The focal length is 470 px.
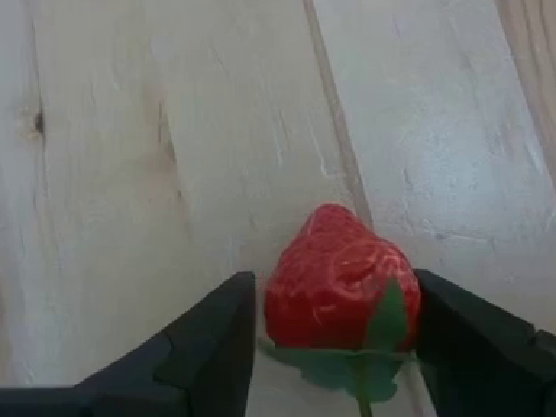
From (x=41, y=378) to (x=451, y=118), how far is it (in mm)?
120

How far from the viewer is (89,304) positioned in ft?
0.39

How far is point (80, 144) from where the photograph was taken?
0.12 metres

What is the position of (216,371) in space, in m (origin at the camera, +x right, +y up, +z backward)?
(-0.009, -0.024, -0.070)

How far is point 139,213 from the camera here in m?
0.12

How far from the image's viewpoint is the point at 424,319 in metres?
0.09

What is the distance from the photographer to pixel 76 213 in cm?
12.1

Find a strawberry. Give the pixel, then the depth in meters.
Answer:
(333, 288), 0.083 meters

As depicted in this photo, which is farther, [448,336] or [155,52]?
[155,52]

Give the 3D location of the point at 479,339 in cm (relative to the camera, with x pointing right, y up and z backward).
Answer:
(3.1, -2.0, -7.2)

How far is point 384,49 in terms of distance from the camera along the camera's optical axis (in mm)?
117

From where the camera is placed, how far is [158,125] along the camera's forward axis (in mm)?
121

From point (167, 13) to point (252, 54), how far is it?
0.085 ft

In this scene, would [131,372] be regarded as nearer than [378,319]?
Yes

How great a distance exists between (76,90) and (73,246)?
0.04 m

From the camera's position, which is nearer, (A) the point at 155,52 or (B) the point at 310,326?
(B) the point at 310,326

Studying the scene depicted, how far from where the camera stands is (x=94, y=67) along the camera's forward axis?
12.5cm
